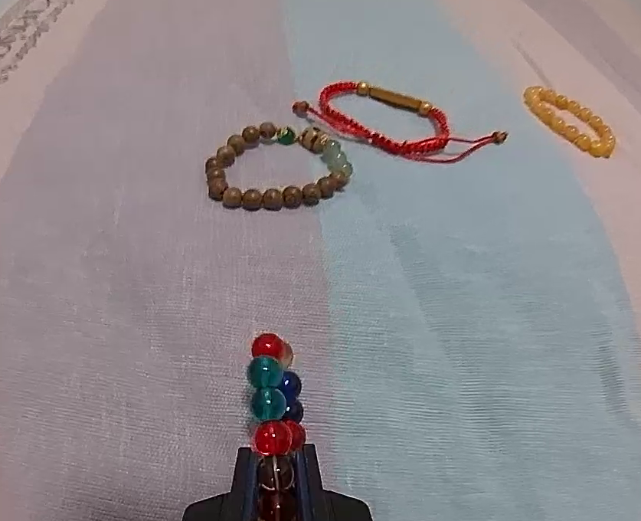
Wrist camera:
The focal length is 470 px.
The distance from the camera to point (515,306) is 0.18 meters.
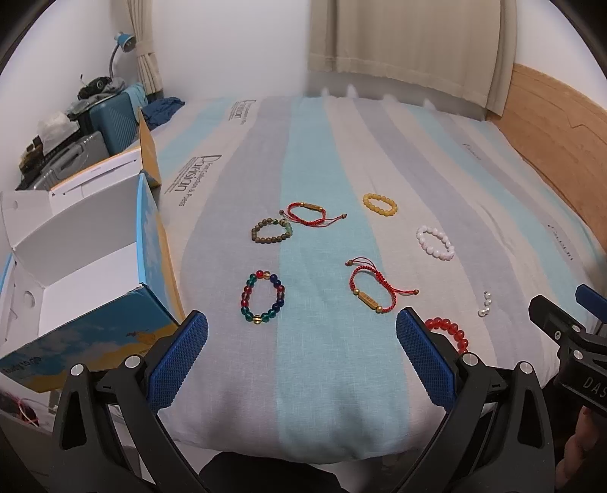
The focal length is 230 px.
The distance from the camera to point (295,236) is 0.36 meters.
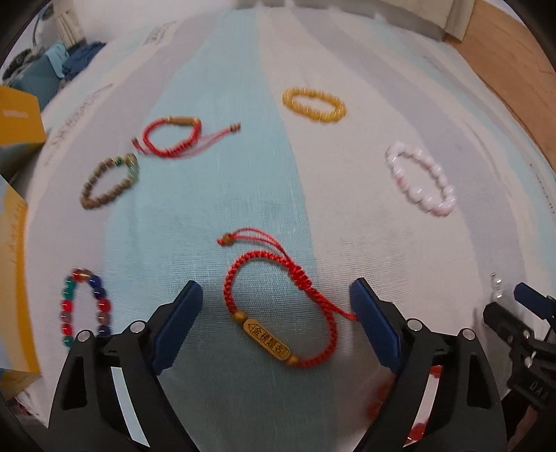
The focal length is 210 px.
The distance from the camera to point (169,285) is 0.11 meters.
